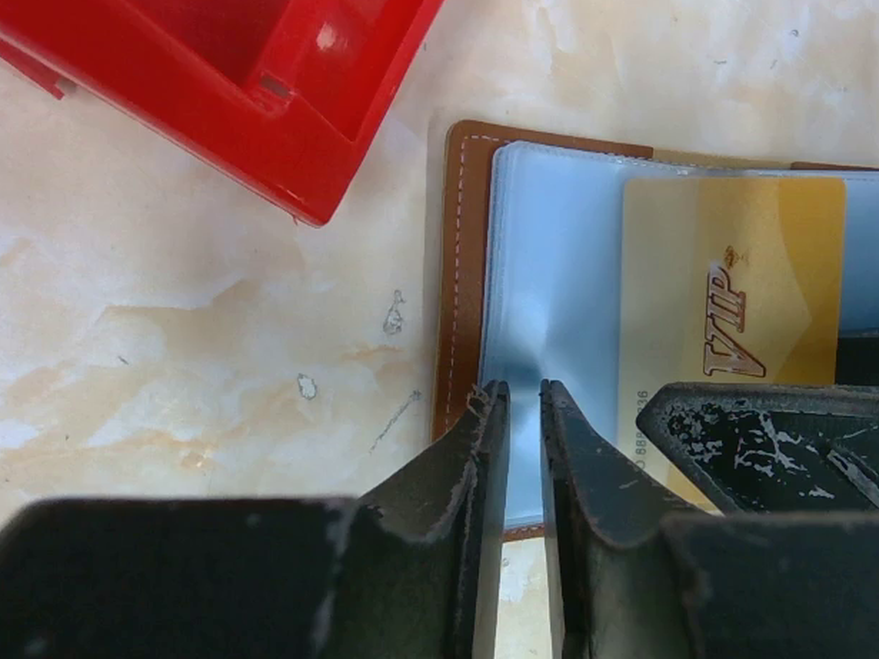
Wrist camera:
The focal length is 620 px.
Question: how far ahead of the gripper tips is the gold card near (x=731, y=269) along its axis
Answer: roughly 2.7 cm

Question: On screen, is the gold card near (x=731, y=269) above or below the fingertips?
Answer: above

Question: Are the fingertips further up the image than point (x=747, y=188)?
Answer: no

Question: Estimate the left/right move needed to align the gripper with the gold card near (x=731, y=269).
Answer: 5.3 cm to the right

